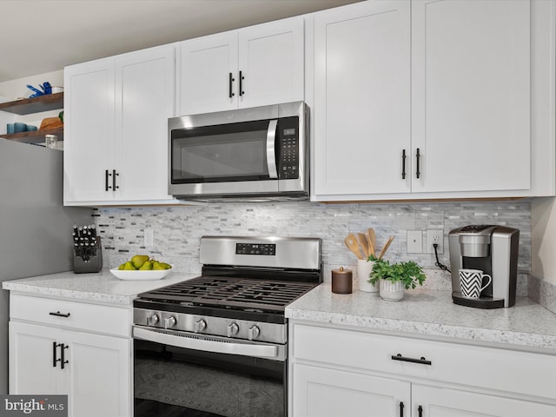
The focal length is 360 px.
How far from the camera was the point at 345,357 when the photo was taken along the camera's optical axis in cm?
136

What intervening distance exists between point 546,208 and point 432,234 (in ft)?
1.63

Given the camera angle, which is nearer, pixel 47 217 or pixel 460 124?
pixel 460 124

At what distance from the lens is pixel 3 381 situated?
80.4 inches

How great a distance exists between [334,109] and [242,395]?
1.34 m

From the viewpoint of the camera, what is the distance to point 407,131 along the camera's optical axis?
62.4 inches

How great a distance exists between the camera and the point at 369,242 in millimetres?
1839

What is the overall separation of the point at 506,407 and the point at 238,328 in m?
0.98

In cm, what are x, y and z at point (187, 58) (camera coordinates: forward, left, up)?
(202, 51, 84)

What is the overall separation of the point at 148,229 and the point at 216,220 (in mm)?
557

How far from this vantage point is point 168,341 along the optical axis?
160cm

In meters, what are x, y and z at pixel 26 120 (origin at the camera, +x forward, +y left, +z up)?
(3.11, 2.18, 0.77)

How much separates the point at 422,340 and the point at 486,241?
49 centimetres

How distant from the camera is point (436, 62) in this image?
1543 millimetres

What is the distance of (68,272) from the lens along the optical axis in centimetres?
244

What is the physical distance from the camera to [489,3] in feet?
4.81

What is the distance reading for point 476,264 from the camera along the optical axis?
4.91ft

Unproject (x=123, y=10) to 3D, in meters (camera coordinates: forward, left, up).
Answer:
(2.02, 0.87, 1.12)

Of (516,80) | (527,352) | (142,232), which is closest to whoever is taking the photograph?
(527,352)

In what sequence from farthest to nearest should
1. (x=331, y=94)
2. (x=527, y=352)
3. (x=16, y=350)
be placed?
1. (x=16, y=350)
2. (x=331, y=94)
3. (x=527, y=352)

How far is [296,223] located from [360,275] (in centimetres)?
50

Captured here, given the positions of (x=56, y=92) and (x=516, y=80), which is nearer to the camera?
(x=516, y=80)

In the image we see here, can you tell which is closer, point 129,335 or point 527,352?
point 527,352
